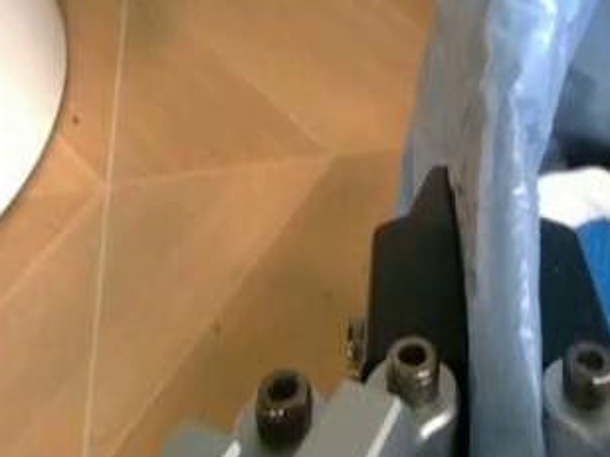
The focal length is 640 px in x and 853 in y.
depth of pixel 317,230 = 55.8 cm
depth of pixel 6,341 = 55.1 cm
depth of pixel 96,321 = 54.9 cm
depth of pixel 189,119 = 61.9 cm
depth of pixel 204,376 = 52.0 cm
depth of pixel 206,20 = 66.4 cm
